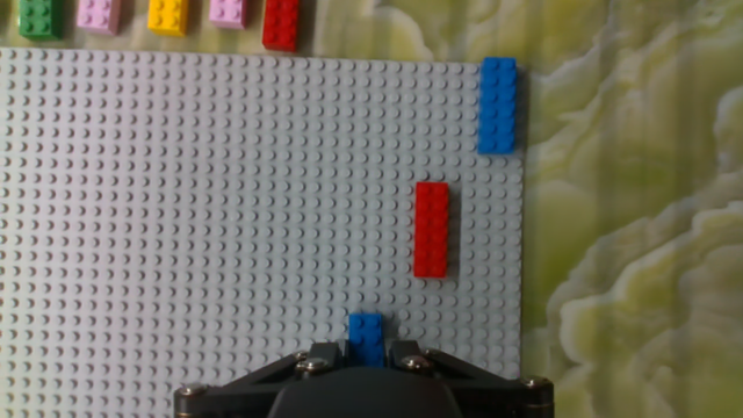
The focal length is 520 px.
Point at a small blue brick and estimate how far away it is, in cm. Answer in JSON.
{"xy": [496, 132], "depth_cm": 26.0}
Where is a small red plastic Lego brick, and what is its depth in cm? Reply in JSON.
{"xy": [432, 192], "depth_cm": 25.9}
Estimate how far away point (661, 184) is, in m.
0.271
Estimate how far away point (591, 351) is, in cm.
26.8
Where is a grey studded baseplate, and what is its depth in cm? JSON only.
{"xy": [210, 173], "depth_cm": 26.9}
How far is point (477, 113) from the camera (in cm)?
27.1
